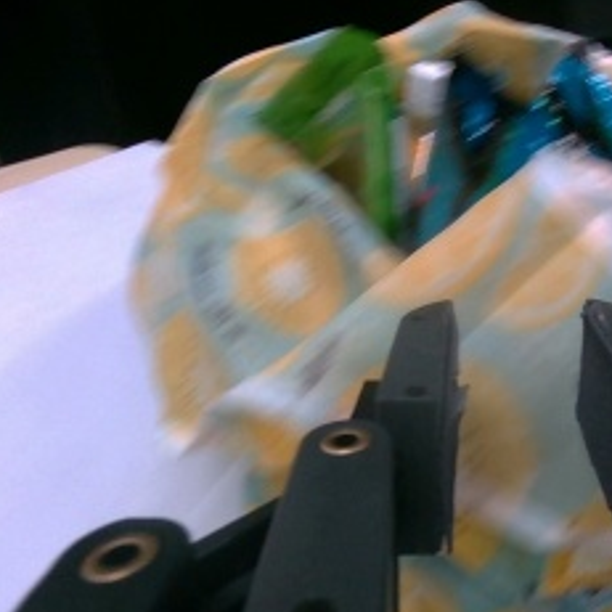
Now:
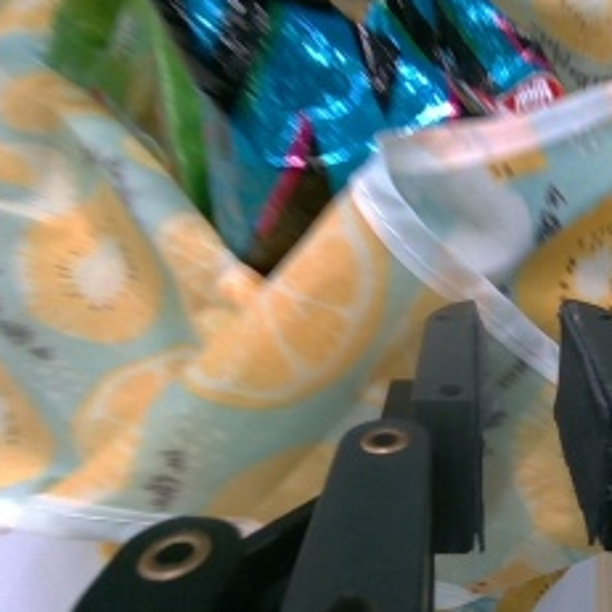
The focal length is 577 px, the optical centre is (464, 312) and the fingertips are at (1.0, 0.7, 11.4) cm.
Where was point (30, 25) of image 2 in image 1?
[261, 96]
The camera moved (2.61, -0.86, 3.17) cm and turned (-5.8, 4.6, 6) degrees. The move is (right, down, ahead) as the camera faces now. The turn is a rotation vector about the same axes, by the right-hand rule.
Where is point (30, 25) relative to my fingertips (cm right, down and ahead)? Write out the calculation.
Same point in image 1: (261, 96)
Lens distortion: small
Without the rotation = (261, 96) rotated by (5.8, -4.6, -6) degrees = (170, 45)
Shift in x = 170 − 30 = 140 px
Pixels from centre = 170 − 464 = -294 px
Depth = (focal length × move right − pixels from centre × move ahead) ÷ shift = (577 × 2.61 − (-294) × 3.17) ÷ 140 = (1505.97 − (-931.98)) ÷ 140 = 2437.95 ÷ 140 = 17.4 cm
Right of the camera ≈ -13.2 cm
Down from the camera ≈ -8.8 cm
From the fingertips = (right, down, depth) − fingertips = (-13.2, -8.8, 17.4) − (1.0, 0.7, 11.4) = (-14.2, -9.5, 6.0) cm
Is that point where the fingertips would close? no
